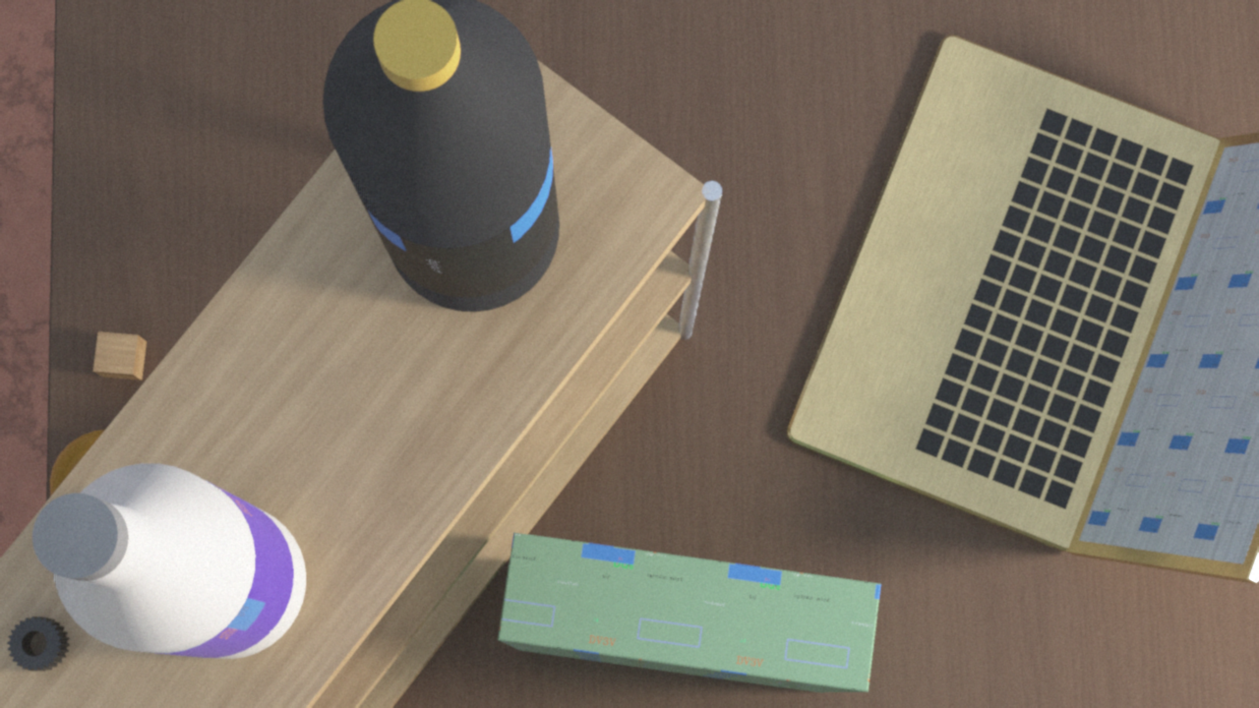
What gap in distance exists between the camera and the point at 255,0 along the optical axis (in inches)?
60.46

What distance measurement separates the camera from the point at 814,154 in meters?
1.520

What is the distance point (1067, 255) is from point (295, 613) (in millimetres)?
688

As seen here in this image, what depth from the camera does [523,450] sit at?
1262 millimetres

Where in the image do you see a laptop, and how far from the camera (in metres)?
(1055,322), 1.489 metres

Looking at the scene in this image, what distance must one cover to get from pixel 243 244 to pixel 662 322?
30.2 cm

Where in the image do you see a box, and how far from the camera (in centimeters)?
(689, 615), 118.6 centimeters

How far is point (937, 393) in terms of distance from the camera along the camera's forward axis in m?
1.481

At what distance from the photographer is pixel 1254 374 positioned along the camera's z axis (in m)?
1.363

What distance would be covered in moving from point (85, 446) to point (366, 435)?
1.422 ft

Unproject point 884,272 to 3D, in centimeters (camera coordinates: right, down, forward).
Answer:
(17.9, -5.7, 149.5)

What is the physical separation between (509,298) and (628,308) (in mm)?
228

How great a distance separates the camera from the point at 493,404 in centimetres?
106.0

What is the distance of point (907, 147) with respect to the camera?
1.509 m

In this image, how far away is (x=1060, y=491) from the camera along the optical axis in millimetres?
1470

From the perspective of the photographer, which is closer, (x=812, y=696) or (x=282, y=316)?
(x=282, y=316)

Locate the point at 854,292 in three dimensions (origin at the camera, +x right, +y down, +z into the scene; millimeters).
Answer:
(157, -43, 1492)

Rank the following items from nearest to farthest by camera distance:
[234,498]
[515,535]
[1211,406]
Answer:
[234,498] < [515,535] < [1211,406]

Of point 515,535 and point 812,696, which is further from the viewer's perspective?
point 812,696
